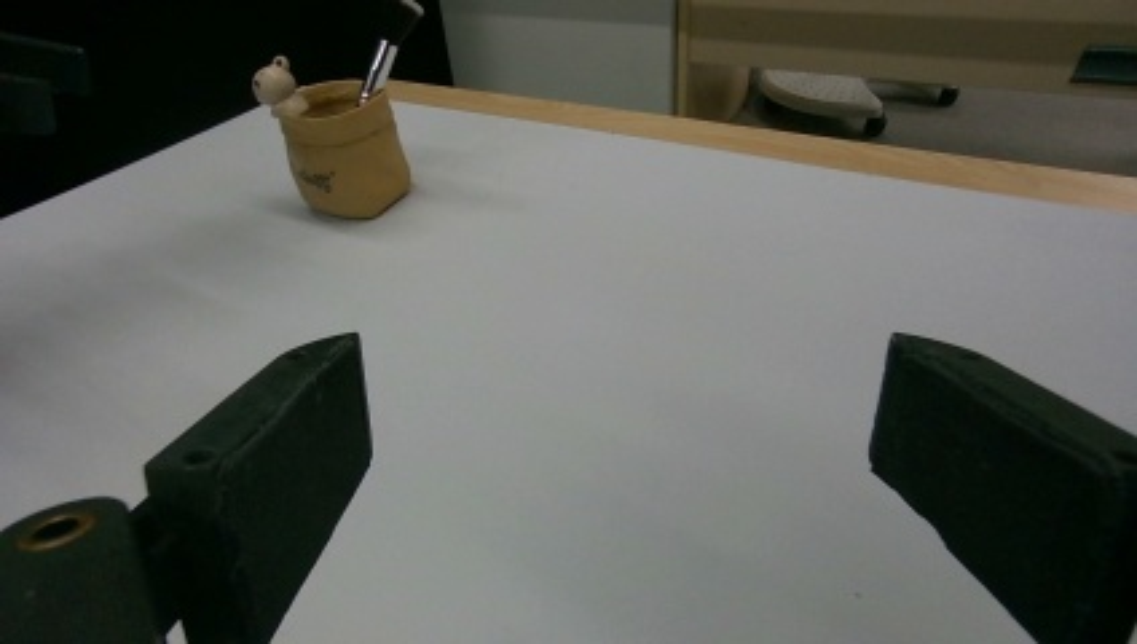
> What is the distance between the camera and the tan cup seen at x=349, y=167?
39.2 centimetres
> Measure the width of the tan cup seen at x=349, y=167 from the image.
7.4 centimetres
